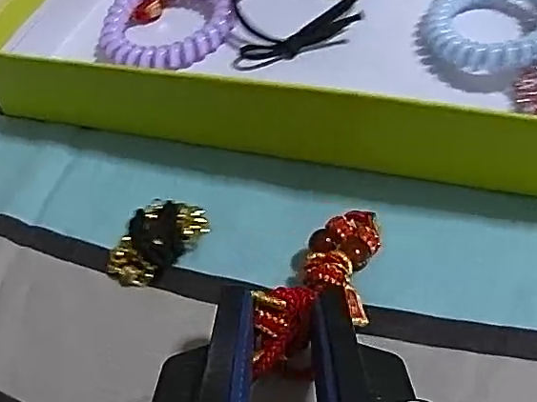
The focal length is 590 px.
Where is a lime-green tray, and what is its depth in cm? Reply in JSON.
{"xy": [377, 129], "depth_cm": 15.0}
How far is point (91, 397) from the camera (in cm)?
13.5
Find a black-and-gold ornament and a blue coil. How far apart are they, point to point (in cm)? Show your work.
Black-and-gold ornament: at (159, 243), depth ~ 15.3 cm
Blue coil: at (501, 24), depth ~ 20.0 cm
Offset in the image plane ~ 13.4 cm
Depth offset = 20.0 - 15.3 = 4.7 cm
Straight-line distance = sqrt(offset in the image plane**2 + depth offset**2) = sqrt(13.4**2 + 4.7**2) = 14.2 cm
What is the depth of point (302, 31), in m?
0.20
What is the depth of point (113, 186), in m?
0.18
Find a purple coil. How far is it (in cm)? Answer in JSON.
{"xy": [167, 19], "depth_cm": 23.4}
